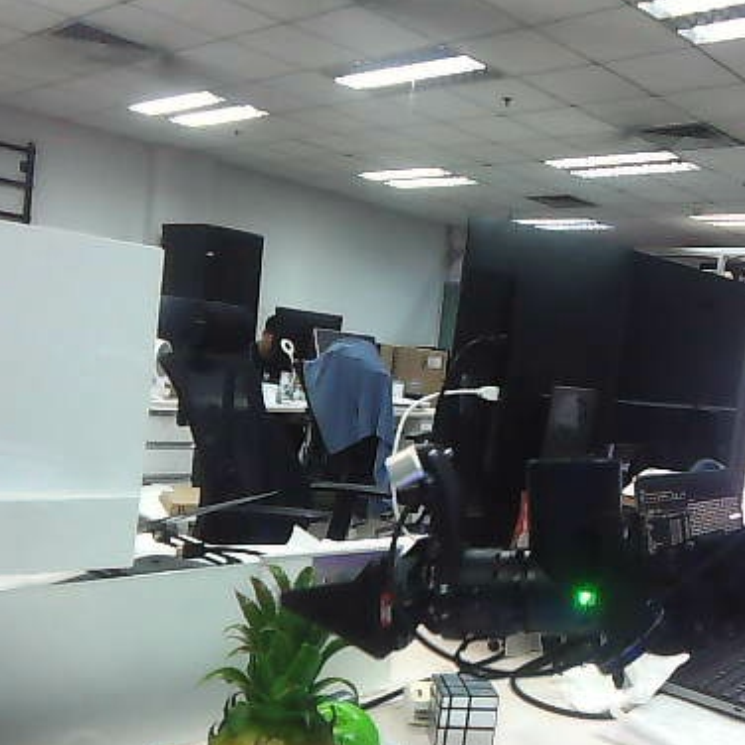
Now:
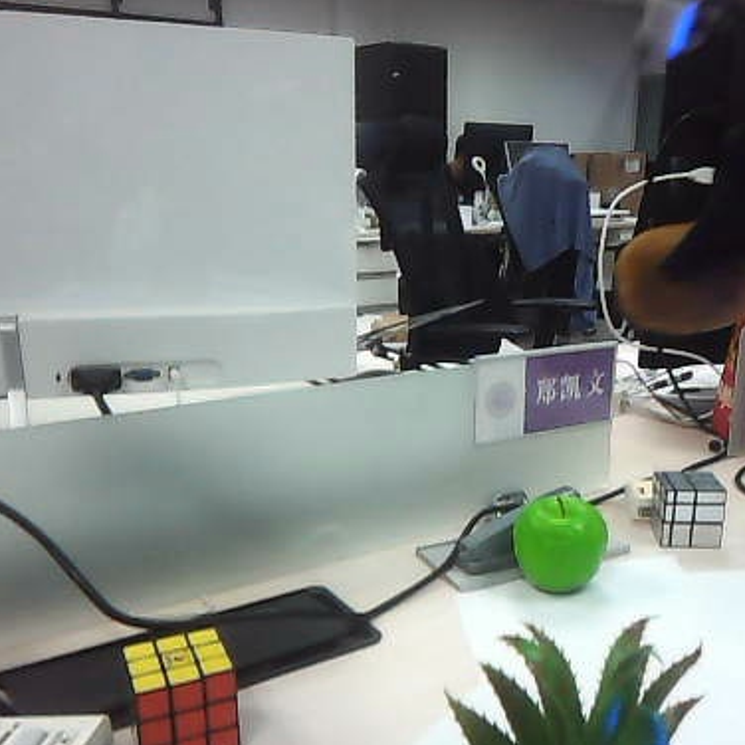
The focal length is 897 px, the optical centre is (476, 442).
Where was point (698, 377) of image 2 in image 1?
hidden
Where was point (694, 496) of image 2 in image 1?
[468, 701]
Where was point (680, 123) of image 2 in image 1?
[471, 345]
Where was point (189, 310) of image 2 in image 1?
out of view
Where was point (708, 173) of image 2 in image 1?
[493, 392]
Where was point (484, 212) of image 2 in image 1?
[289, 392]
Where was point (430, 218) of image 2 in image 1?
[232, 395]
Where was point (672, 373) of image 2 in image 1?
hidden
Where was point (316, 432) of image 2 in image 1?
[79, 630]
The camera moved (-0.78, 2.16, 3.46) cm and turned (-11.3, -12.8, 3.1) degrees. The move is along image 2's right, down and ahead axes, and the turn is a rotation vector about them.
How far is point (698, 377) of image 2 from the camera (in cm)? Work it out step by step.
Match in image 1: hidden, so can't triangulate
Estimated depth: about 127.3 cm
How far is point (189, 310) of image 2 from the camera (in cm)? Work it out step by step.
Match in image 1: out of view, so can't triangulate
Estimated depth: about 83.9 cm
